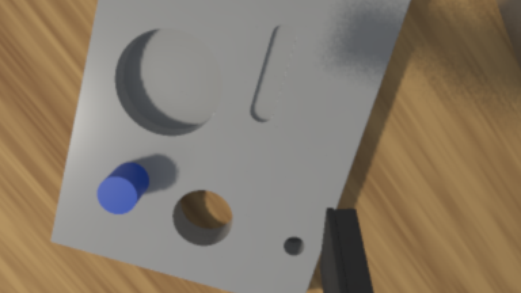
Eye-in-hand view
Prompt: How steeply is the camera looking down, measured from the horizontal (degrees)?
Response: 74

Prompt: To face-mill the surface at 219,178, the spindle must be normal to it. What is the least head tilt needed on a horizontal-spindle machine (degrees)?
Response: 90

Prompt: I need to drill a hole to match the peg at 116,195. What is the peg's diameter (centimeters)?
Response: 1.9

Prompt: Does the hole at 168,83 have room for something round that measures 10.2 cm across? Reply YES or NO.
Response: NO.

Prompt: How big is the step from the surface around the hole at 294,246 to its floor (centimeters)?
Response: 1.5

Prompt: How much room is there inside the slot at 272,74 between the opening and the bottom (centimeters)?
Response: 0.3

